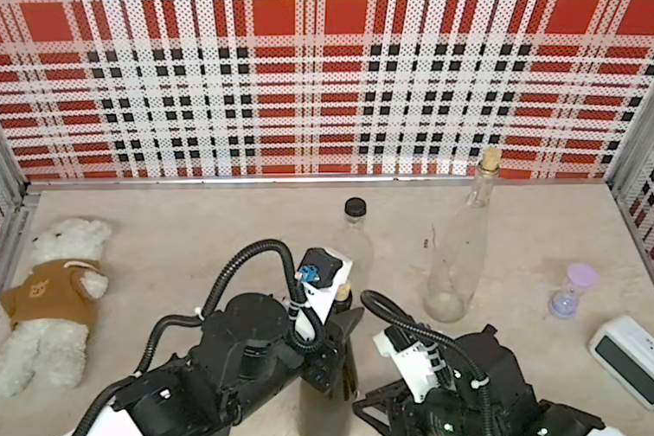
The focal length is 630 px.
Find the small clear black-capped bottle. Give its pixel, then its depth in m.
(355, 208), 0.843 m
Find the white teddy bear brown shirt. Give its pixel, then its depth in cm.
(48, 310), 98.1 cm
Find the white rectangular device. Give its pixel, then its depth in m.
(619, 346), 0.931 m
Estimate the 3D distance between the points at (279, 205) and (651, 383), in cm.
67.5
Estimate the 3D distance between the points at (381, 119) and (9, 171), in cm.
71.5
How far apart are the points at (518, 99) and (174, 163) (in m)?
0.667
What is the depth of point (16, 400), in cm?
93.9
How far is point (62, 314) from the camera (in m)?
0.969
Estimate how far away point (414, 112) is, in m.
1.180
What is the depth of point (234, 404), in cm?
56.3
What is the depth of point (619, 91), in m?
1.122
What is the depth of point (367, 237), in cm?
88.9
